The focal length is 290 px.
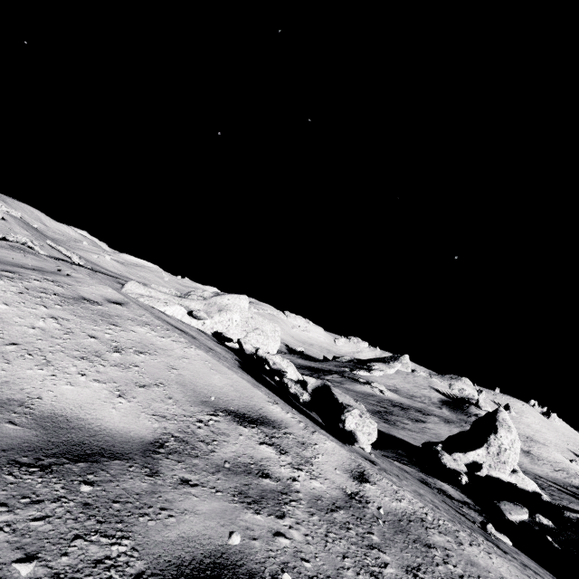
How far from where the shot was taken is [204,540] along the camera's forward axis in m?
1.56

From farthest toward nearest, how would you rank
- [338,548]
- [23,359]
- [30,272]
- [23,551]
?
[30,272] → [23,359] → [338,548] → [23,551]

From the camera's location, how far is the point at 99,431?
7.06ft

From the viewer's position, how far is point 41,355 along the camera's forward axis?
2.63 m

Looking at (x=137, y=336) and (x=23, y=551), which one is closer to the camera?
(x=23, y=551)

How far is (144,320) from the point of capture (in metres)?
4.37

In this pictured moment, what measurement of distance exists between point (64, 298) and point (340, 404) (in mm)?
4018

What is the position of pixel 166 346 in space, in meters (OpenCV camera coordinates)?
(-1.68, 0.77, 3.94)

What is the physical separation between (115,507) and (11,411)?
1.11 m

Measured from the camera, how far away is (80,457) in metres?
1.79

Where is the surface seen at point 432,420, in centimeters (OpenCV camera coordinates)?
(2449, 2232, 4944)

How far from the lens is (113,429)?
2.24 m

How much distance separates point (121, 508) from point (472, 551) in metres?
3.24

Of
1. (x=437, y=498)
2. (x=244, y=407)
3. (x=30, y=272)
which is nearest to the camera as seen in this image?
(x=244, y=407)

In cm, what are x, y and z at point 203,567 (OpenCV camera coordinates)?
(-41, 133, 139)

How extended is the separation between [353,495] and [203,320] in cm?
710

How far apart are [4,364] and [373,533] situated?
3280 millimetres

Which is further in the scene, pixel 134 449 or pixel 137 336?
pixel 137 336

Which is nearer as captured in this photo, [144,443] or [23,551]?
[23,551]

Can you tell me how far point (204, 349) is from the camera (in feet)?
16.2

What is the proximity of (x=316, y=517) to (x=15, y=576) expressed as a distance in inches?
72.6

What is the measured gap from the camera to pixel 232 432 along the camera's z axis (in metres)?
2.88

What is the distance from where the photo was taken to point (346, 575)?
174 cm
